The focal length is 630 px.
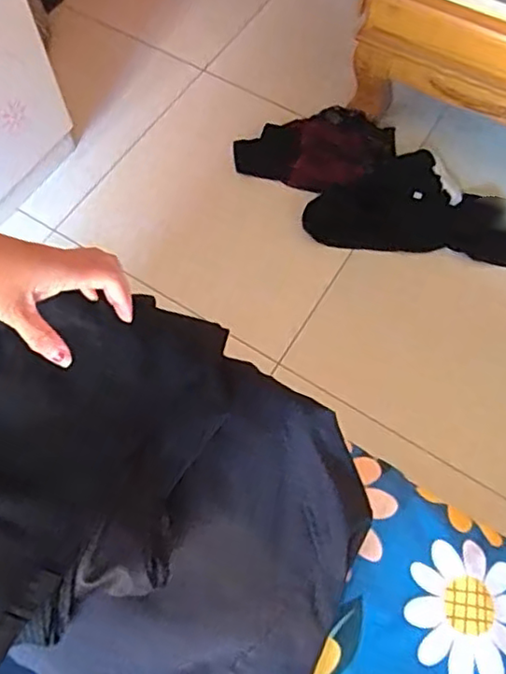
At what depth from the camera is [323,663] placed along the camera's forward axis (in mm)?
647

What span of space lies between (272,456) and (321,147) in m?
1.093

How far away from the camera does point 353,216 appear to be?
1439 millimetres

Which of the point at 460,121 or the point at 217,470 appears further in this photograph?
the point at 460,121

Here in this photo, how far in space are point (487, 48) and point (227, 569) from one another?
1.093 meters

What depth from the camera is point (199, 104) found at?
1613 millimetres

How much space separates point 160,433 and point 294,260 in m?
0.962

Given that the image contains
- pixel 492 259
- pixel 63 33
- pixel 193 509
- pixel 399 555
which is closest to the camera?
pixel 193 509

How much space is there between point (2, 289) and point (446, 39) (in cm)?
109.3

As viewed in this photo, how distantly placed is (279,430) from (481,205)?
41.43 inches

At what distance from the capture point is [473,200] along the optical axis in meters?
1.420

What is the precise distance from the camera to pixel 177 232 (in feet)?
5.027

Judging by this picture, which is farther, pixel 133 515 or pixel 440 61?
pixel 440 61

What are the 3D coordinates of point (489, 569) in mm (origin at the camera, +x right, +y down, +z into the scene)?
(250, 241, 692)

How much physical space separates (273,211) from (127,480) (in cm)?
107.3

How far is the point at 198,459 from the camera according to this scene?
56.2 centimetres

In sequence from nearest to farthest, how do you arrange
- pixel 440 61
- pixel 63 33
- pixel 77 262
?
pixel 77 262, pixel 440 61, pixel 63 33

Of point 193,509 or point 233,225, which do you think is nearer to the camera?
point 193,509

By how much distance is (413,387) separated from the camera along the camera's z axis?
1.357 meters

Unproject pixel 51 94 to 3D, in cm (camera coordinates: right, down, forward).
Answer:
(-41.7, -50.8, 125.7)

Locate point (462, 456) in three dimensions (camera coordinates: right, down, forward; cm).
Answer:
(42.4, 23.1, 130.4)

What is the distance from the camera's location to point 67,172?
156.5cm

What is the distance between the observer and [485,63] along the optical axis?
1.207 metres
